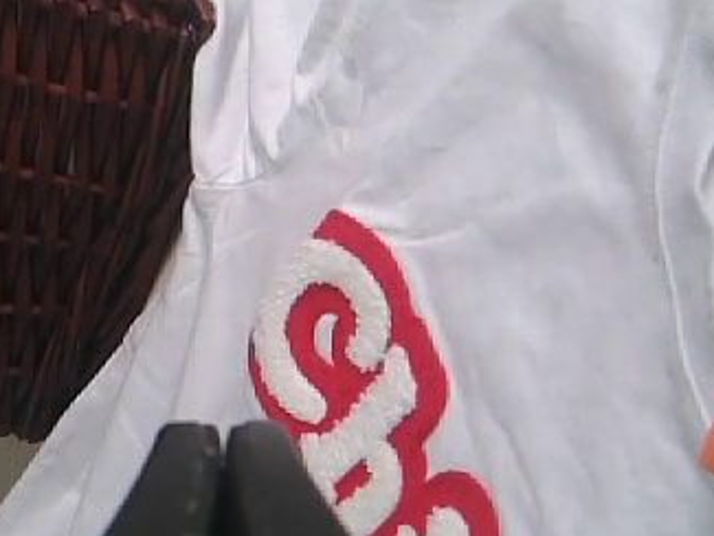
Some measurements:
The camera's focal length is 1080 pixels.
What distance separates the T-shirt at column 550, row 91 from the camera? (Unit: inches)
approx. 12.0 inches

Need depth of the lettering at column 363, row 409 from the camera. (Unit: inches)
approx. 14.1 inches

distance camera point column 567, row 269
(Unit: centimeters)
approx. 29.4 centimeters

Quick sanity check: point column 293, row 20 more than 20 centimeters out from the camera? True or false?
true

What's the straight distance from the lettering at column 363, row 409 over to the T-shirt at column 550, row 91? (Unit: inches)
approx. 4.7 inches

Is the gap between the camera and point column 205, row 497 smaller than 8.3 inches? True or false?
true

